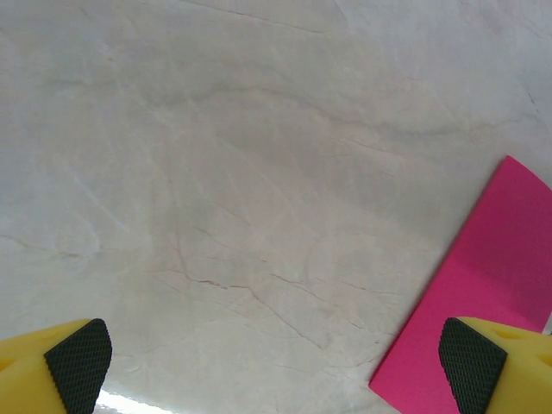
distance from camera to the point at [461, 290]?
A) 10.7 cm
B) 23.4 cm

B) 23.4 cm

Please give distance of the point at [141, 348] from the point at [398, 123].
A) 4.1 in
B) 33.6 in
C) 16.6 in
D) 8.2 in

D) 8.2 in

